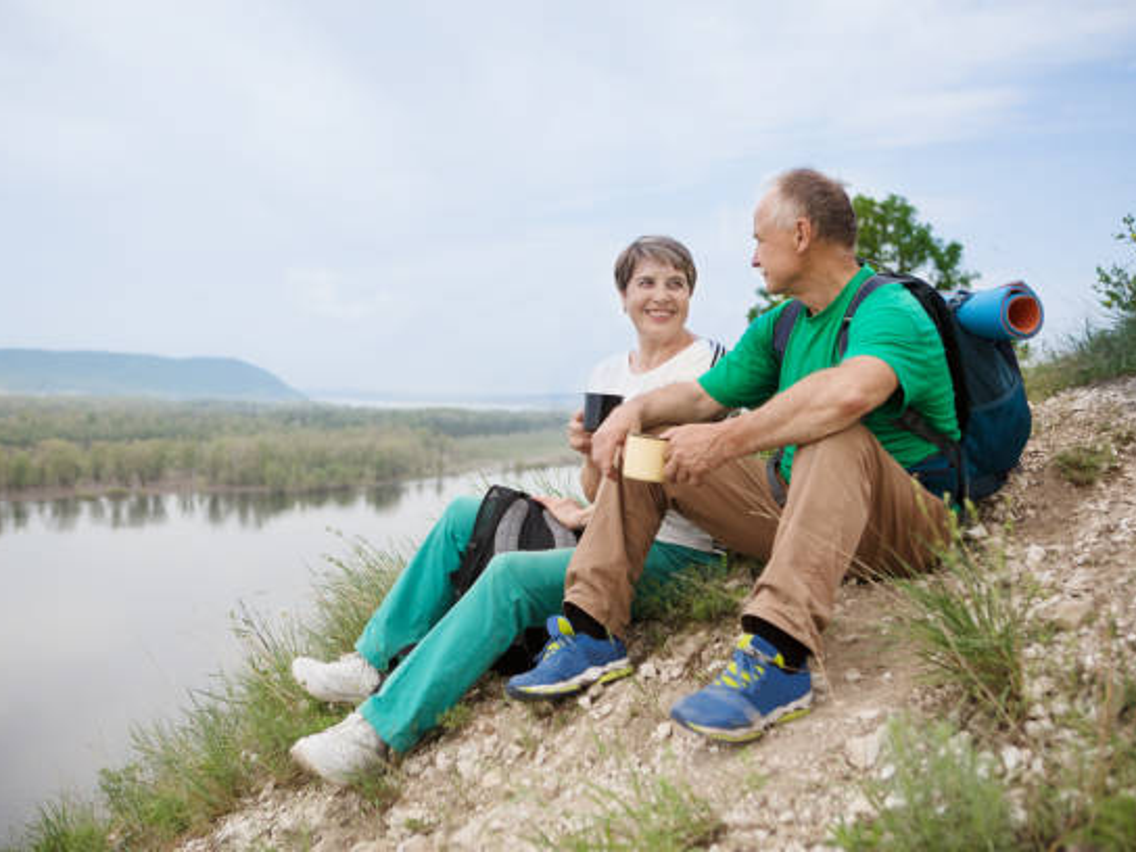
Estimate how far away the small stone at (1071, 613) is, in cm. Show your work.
Edges: (1051, 612), (1091, 612)
True size ≈ 10.0 cm
Size in the image = 1091 - 1051 = 40 px
Focal length ≈ 760 px
Depth = focal length * true size / size in the image = 760 * 10.0 / 40 = 190.0 cm
